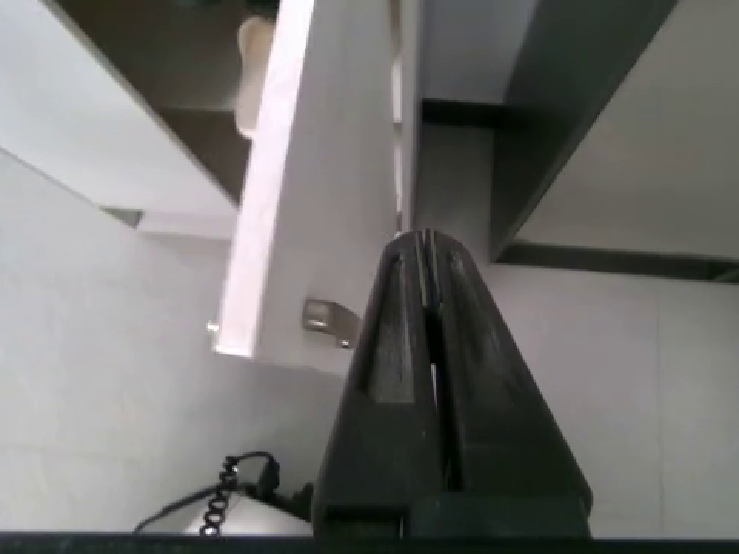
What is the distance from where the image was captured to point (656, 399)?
37.16 inches

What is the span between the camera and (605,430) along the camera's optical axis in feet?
3.087

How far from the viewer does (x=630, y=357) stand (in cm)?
95.5

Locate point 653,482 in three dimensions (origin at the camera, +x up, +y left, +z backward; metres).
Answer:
(-0.388, -0.536, -0.926)

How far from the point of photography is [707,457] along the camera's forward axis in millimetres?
927

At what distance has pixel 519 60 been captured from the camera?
0.823 metres

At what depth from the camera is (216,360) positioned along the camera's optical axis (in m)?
1.004

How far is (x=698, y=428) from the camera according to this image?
3.063ft

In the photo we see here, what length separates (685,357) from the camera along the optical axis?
0.950 meters

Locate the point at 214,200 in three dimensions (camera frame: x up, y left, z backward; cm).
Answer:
(12.5, 25.3, -82.8)

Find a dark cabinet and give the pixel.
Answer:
[699,139]

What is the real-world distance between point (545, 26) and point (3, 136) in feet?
2.407
